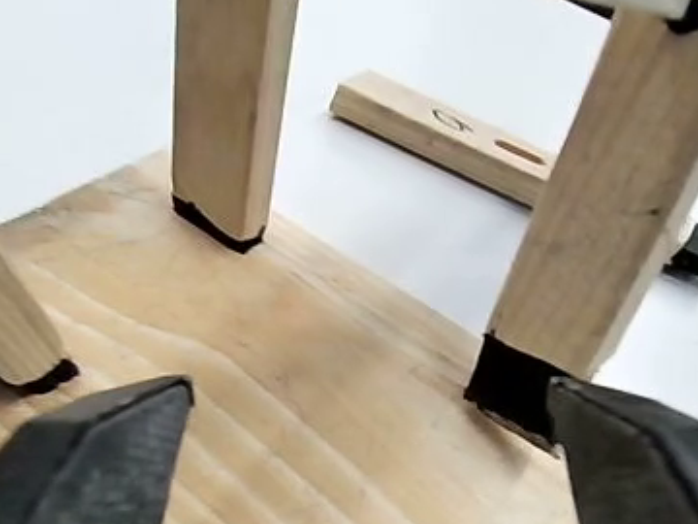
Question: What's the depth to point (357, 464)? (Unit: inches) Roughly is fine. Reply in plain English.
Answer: The depth of point (357, 464) is 7in.

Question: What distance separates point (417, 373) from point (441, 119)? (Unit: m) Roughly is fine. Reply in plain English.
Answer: The vector from point (417, 373) to point (441, 119) has a length of 0.19m.

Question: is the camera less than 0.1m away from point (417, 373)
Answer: No.

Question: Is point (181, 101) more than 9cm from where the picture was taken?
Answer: Yes.

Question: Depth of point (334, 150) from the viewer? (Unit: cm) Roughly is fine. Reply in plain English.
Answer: In camera coordinates, point (334, 150) has a depth of 34cm.

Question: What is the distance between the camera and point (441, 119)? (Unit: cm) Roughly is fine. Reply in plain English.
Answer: From the viewpoint of this photo, point (441, 119) is 35cm away.

